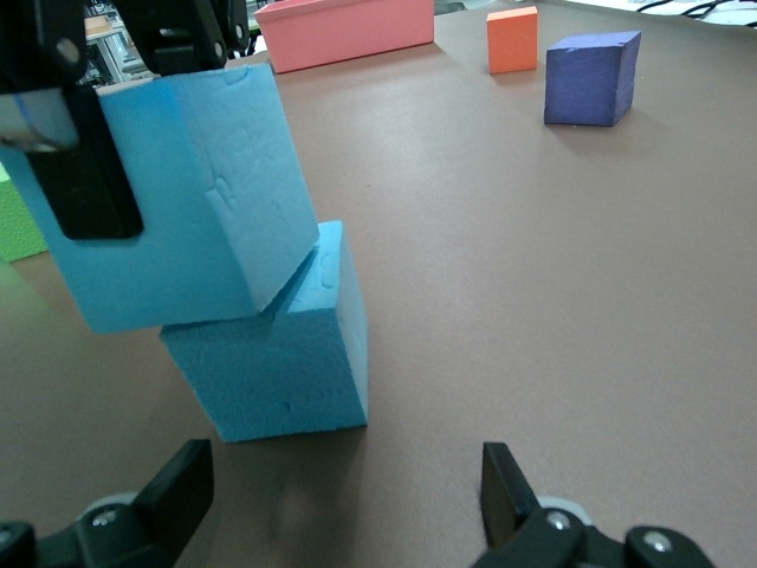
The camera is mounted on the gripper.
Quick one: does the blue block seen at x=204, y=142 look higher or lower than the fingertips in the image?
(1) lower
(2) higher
2
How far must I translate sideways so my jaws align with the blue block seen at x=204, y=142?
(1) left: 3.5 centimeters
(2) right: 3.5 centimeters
1
